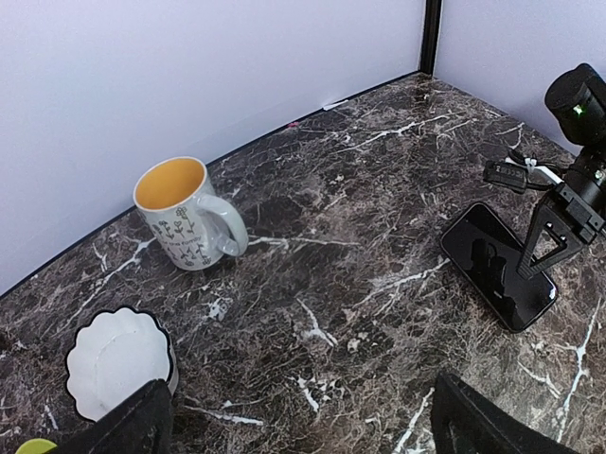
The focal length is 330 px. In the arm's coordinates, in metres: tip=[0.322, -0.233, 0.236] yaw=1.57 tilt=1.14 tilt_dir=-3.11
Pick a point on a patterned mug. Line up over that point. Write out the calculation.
Patterned mug: at (192, 222)
Going straight down, the gripper lands at: (319, 442)
Error right in the image ≈ -0.121 m
Error up in the image ≈ 0.204 m
Image right, in the arm's axes = (cos(yaw), sin(yaw)) = (cos(1.57), sin(1.57)) = (0.001, 1.000)
Image up, in the arm's axes = (-sin(yaw), cos(yaw)) = (-1.000, 0.001)
Move = error right × image right + error up × image up = -0.121 × (0.001, 1.000) + 0.204 × (-1.000, 0.001) = (-0.204, -0.121) m
Goal = tip + move = (0.322, -0.233) + (-0.204, -0.121) = (0.118, -0.354) m
Length of the move = √((-0.204)² + (-0.121)²) = 0.237 m
Lined up already (within 0.02 m)? 0.237 ≥ 0.02, so no
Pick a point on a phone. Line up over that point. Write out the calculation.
Phone: at (483, 248)
Going straight down, the gripper lands at: (319, 442)
Error right in the image ≈ 0.216 m
Error up in the image ≈ 0.196 m
Image right, in the arm's axes = (cos(yaw), sin(yaw)) = (cos(1.57), sin(1.57)) = (0.001, 1.000)
Image up, in the arm's axes = (-sin(yaw), cos(yaw)) = (-1.000, 0.001)
Move = error right × image right + error up × image up = 0.216 × (0.001, 1.000) + 0.196 × (-1.000, 0.001) = (-0.196, 0.216) m
Goal = tip + move = (0.322, -0.233) + (-0.196, 0.216) = (0.126, -0.017) m
Length of the move = √((-0.196)² + 0.216²) = 0.292 m
Lined up already (within 0.02 m)? 0.292 ≥ 0.02, so no
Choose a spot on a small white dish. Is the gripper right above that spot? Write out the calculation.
Small white dish: at (123, 350)
Going straight down, the gripper lands at: (319, 442)
Error right in the image ≈ -0.220 m
Error up in the image ≈ 0.088 m
Image right, in the arm's axes = (cos(yaw), sin(yaw)) = (cos(1.57), sin(1.57)) = (0.001, 1.000)
Image up, in the arm's axes = (-sin(yaw), cos(yaw)) = (-1.000, 0.001)
Move = error right × image right + error up × image up = -0.220 × (0.001, 1.000) + 0.088 × (-1.000, 0.001) = (-0.088, -0.220) m
Goal = tip + move = (0.322, -0.233) + (-0.088, -0.220) = (0.234, -0.453) m
Length of the move = √((-0.088)² + (-0.220)²) = 0.237 m
Lined up (within 0.02 m)? 0.237 ≥ 0.02, so no
